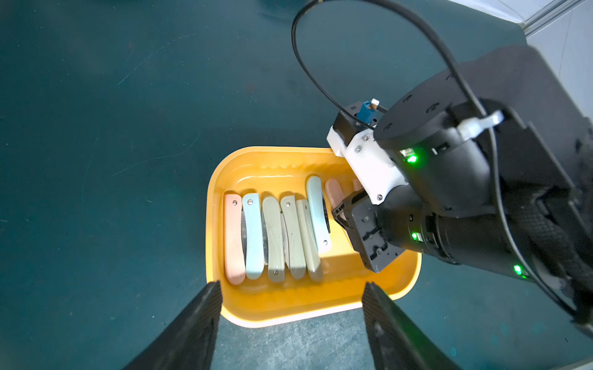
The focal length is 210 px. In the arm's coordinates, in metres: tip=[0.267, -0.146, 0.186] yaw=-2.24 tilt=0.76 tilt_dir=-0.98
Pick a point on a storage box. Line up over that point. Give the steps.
Storage box: at (272, 307)
Where the gripper would land: (256, 259)
Offset right in the image: about 0.014 m
Offset up in the image: about -0.041 m
Image right, in the arm's axes = (cos(yaw), sin(yaw)) = (cos(-2.24), sin(-2.24)) = (-0.620, -0.784)
Image up, in the arm's axes = (-sin(yaw), cos(yaw)) = (0.784, -0.620)
Move = offset right * image right + offset up * image up = 0.014 * (-0.620, -0.784) + (-0.041) * (0.784, -0.620) = (-0.041, 0.014) m
Target = tip + move = (0.267, -0.146) + (-0.041, 0.014) = (0.226, -0.132) m
Distance to move = sqrt((-0.041)^2 + 0.014^2) = 0.043 m
Lined up to begin with (within 0.02 m)? 0.043 >= 0.02, so no
